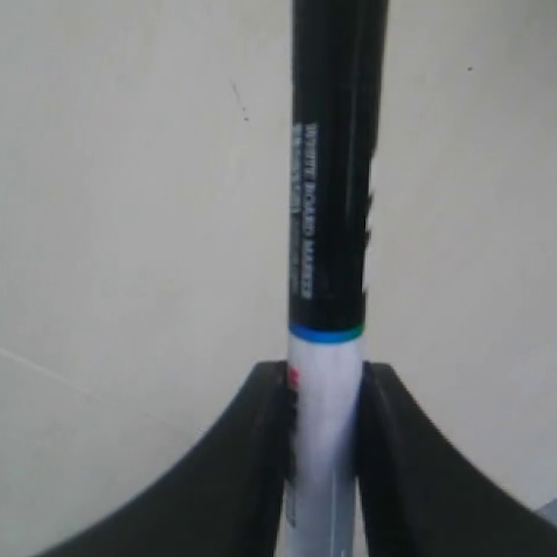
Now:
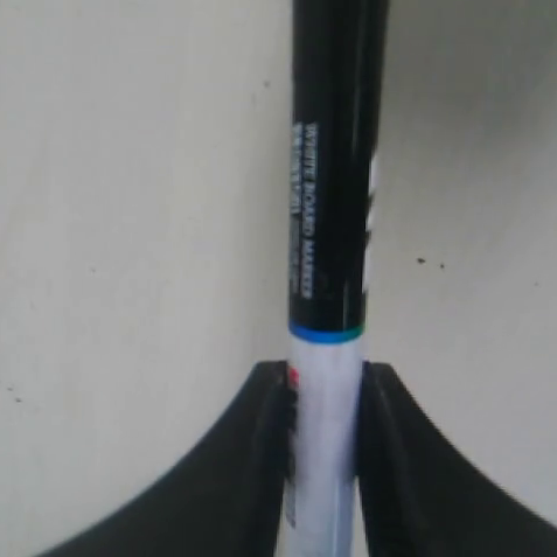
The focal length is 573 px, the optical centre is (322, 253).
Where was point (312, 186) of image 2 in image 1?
moved
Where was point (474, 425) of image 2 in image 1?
[553, 218]
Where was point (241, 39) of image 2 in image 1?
out of view
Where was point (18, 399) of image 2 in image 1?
[246, 118]
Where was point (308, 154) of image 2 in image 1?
moved
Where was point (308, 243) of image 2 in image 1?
moved
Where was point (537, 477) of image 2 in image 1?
out of view
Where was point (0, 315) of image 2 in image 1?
[260, 49]
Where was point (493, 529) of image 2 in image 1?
on the gripper
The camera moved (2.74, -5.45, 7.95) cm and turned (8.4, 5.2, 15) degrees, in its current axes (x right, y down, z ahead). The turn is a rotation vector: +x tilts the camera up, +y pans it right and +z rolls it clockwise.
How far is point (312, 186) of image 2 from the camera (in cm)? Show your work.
In image 1: it moved, so can't triangulate
Estimated depth ≈ 8.7 cm
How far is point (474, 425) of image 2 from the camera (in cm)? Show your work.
In image 1: (553, 218)
Lens distortion: small
With the camera's turn undone = (553, 218) rotated by (-8.4, -5.2, -15) degrees = (489, 251)
Disparity in y = 251 - 425 = -174 px
Pixels from centre = 251 - 253 = -2 px
Depth = (focal length * move down - pixels from centre * move ahead) / disparity = (573 * (-5.45) - (-2) * 7.95) / (-174) = (-3122.85 - (-15.9)) / (-174) = -3106.95 / (-174) = 17.9 cm
